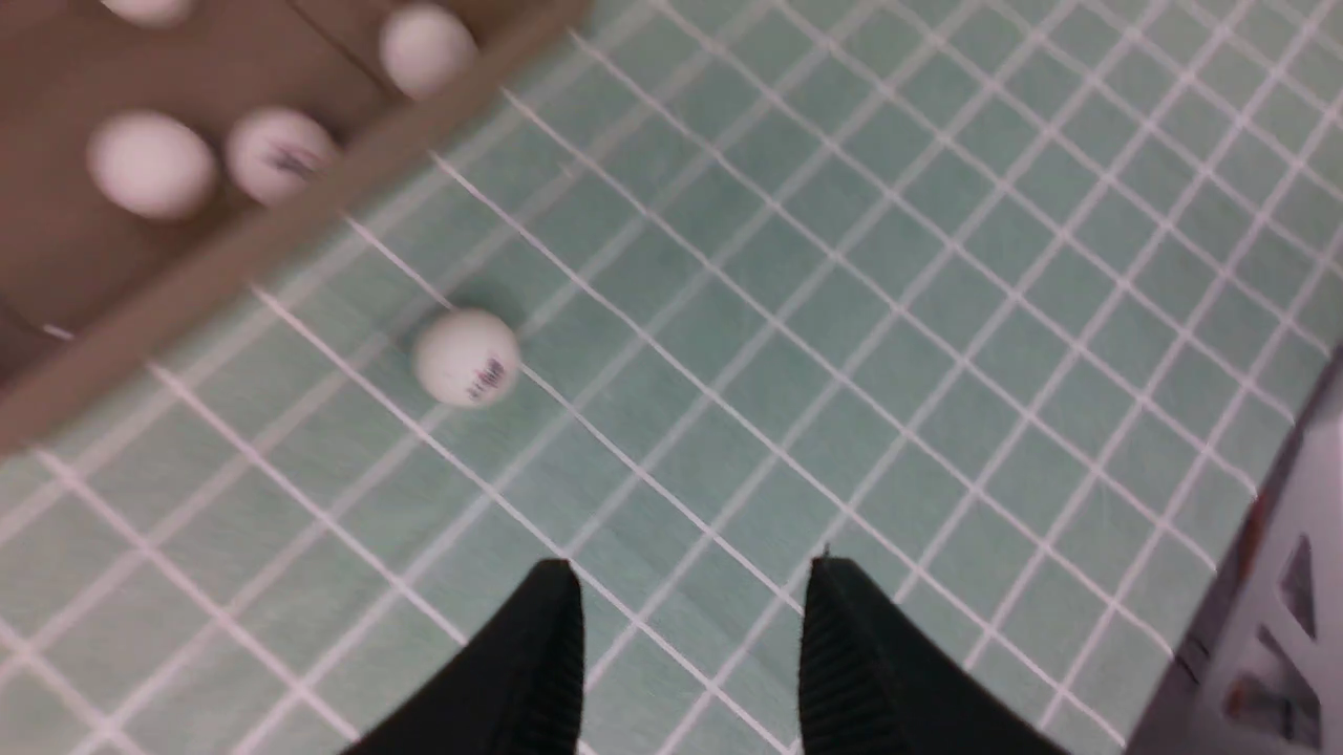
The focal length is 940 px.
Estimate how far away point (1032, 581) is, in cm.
42.5
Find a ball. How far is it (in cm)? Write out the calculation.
Position in the image: (468, 360)
Edge pixels: (466, 309), (466, 406)
Span in the image = 406 - 309 = 97 px
Real span ≈ 4.1 cm
Distance = focal length × real span / span in the image = 940 × 4.1 / 97 = 39.7 cm
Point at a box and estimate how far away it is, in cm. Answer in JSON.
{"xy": [113, 279], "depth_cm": 40.0}
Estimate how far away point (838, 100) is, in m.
0.500
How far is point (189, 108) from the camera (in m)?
0.436
